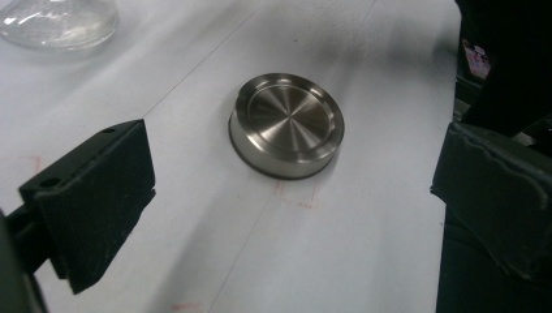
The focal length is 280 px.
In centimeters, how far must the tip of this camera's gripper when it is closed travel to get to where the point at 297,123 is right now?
7.1

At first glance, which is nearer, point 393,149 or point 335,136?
point 335,136

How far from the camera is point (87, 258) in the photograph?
61 mm

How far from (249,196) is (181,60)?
11.6 cm

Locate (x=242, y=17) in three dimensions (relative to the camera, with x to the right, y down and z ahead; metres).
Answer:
(-0.030, -0.123, 0.250)

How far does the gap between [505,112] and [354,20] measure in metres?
0.249

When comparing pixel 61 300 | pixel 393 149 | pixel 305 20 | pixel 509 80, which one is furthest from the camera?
pixel 509 80

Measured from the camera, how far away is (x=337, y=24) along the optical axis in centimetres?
28.0

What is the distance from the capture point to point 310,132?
175 millimetres

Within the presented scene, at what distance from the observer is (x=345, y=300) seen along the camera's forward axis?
144mm

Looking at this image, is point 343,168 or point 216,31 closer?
point 343,168

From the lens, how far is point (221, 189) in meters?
0.160

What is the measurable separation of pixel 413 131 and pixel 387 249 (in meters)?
0.106

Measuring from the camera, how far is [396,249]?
166mm

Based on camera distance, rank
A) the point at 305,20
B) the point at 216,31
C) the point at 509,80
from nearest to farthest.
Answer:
the point at 216,31 < the point at 305,20 < the point at 509,80

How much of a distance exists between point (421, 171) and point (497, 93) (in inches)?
10.21

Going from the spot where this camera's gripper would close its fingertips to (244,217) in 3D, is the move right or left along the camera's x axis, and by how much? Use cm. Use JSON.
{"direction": "left", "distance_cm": 2.2}

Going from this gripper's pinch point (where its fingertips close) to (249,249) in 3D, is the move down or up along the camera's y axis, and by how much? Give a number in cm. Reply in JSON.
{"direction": "down", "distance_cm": 5.3}

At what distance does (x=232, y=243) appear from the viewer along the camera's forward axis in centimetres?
14.6

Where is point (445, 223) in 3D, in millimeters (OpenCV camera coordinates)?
(111, 44, 183)

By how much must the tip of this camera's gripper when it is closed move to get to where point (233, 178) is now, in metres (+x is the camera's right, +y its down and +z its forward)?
(-0.030, 0.017, 0.058)

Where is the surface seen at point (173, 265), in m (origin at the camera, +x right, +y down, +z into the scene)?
(-0.049, 0.052, 0.134)

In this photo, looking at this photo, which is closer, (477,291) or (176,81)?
(477,291)

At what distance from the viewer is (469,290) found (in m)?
0.159

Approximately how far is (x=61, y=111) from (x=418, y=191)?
0.755ft

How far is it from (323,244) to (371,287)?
0.033 m

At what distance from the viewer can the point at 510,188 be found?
2.46 inches
